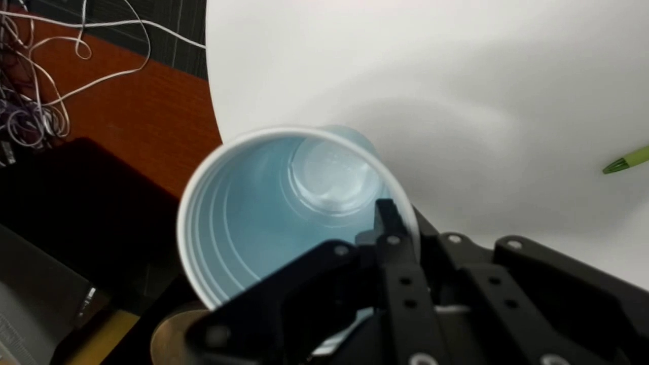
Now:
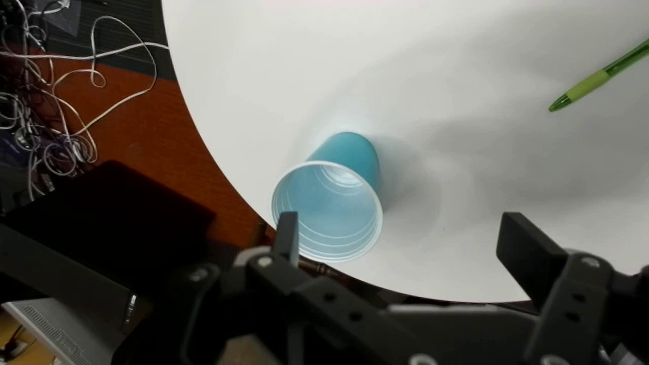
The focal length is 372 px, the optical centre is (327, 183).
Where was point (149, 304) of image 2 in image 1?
[108, 298]
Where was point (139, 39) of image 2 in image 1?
[136, 16]
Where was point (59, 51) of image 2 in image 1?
[43, 13]
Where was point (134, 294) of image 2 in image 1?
[93, 286]
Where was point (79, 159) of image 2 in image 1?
[48, 131]
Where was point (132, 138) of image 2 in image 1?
[112, 118]
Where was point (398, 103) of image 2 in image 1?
[447, 140]
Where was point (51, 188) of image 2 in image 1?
[11, 159]
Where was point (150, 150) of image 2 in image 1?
[130, 133]
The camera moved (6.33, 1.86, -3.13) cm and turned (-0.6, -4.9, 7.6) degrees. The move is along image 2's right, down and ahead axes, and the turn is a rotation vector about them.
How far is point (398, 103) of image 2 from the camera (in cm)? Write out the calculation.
Same point in image 1: (447, 140)
Lens distortion: small
Corrected for the turn = (447, 140) rotated by (0.6, 4.9, -7.6) degrees = (476, 116)
Parallax in x = 476 − 398 = 78 px
Pixels from centre = 476 − 327 = 149 px
Depth = (focal length × move right − pixels from centre × move ahead) / parallax = (372 × 6.33 − 149 × (-3.13)) / 78 = (2354.76 − (-466.37)) / 78 = 2821.13 / 78 = 36.2 cm
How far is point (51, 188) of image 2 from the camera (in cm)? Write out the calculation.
Same point in image 1: (11, 159)
Lens distortion: small
Corrected for the turn = (11, 159) rotated by (0.6, 4.9, -7.6) degrees = (61, 194)
Parallax in x = 61 − 51 = 10 px
Pixels from centre = 61 − 327 = -266 px
Depth = (focal length × move right − pixels from centre × move ahead) / parallax = (372 × 6.33 − (-266) × (-3.13)) / 10 = (2354.76 − 832.58) / 10 = 1522.18 / 10 = 152.2 cm
